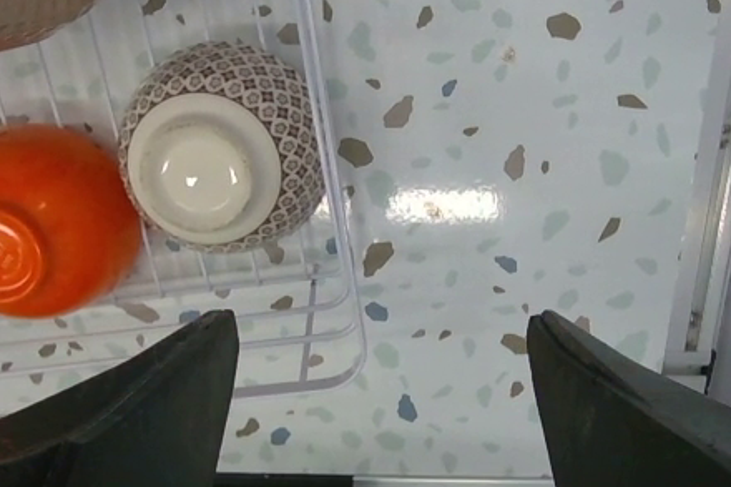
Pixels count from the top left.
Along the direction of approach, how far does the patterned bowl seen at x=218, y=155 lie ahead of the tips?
13.9 cm
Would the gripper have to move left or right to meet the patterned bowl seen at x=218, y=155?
left
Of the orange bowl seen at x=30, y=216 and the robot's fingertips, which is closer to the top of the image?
the orange bowl seen at x=30, y=216
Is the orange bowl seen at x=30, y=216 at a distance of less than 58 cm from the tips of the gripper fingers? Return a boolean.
true
